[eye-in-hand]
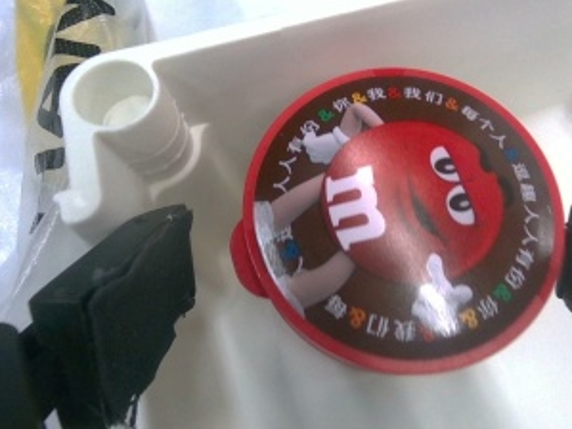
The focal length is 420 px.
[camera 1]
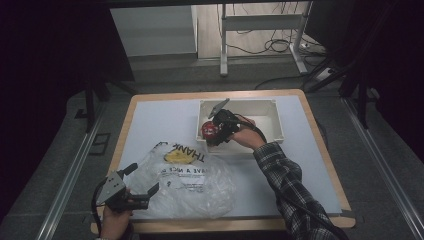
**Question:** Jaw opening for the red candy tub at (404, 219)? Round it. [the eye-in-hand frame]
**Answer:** roughly 6 centimetres

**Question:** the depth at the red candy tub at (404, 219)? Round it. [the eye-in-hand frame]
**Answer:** roughly 8 centimetres

